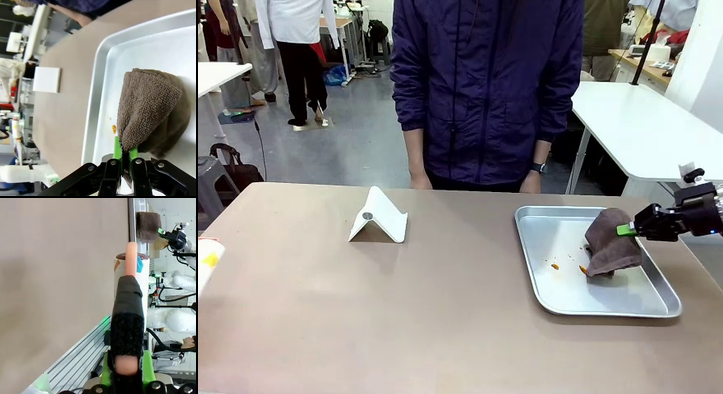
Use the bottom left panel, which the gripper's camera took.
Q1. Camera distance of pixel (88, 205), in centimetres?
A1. 45.5 centimetres

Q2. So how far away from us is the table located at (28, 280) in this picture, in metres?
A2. 0.283 metres

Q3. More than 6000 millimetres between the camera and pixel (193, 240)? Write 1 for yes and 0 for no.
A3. 0

